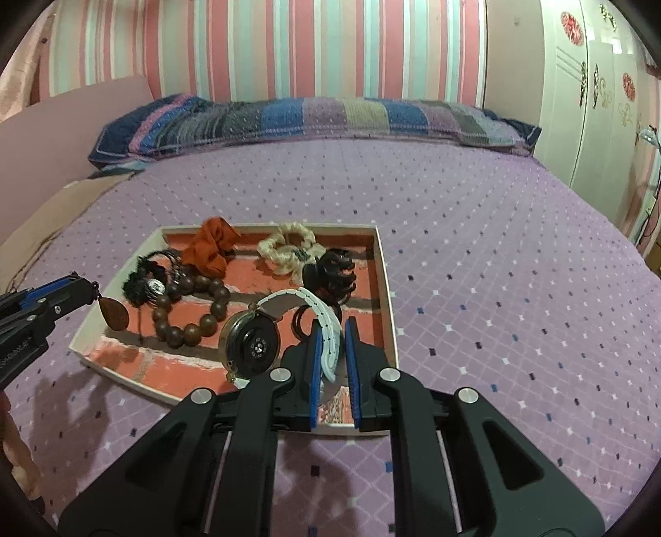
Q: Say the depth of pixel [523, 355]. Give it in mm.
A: Approximately 197mm.
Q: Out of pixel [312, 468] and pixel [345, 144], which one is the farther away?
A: Pixel [345, 144] is further away.
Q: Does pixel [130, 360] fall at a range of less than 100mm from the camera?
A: no
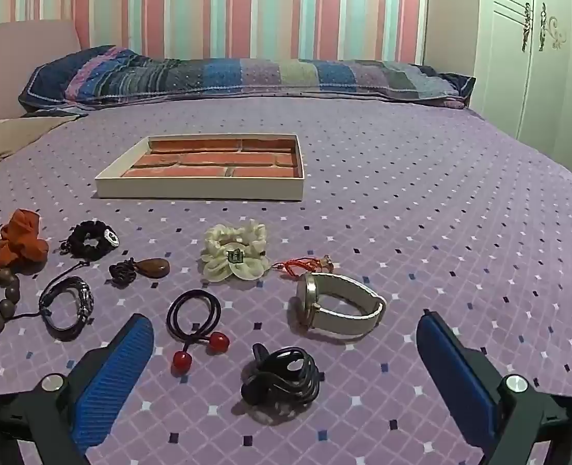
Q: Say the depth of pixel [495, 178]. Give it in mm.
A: Approximately 601mm.
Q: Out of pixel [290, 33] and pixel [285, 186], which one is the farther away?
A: Pixel [290, 33] is further away.
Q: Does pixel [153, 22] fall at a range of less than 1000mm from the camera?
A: no
